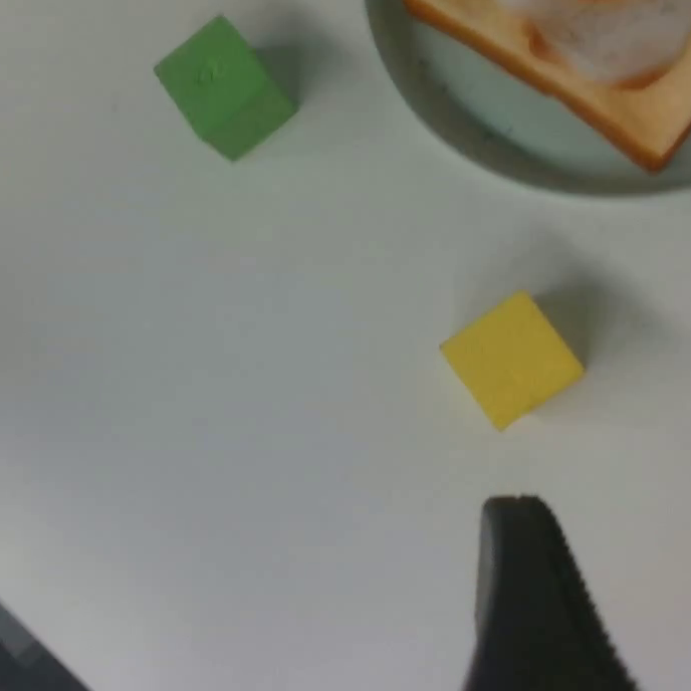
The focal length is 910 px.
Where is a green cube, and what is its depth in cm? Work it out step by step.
Pixel: (228, 96)
Edges: (185, 41), (262, 140)
Size in the image = √((262 − 185)² + (140 − 41)²) = 125 px
True size ≈ 4.7 cm
Distance from the camera = focal length × true size / size in the image = 910 × 4.7 / 125 = 34.2 cm
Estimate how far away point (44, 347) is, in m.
0.39
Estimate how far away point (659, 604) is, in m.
0.32
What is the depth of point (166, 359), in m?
0.38
